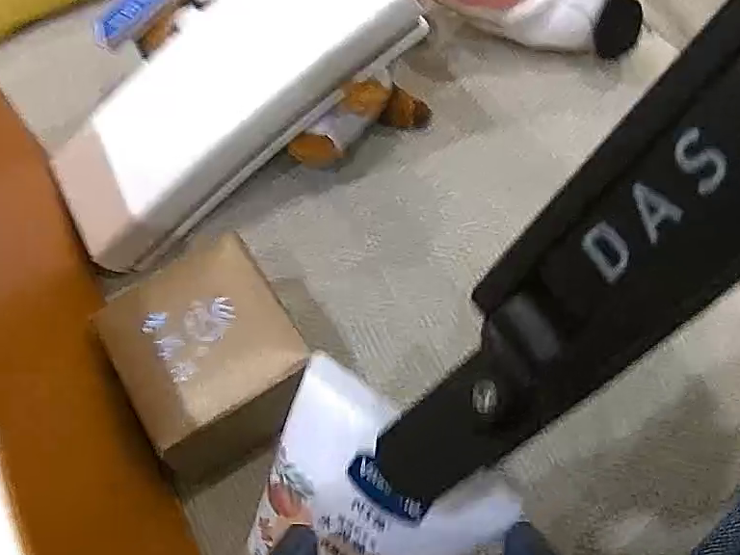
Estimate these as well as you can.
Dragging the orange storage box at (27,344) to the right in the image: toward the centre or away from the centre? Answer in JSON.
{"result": "toward the centre"}
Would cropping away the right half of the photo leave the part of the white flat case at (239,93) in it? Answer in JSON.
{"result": "yes"}
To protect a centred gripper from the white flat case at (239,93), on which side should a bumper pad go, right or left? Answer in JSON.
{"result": "left"}
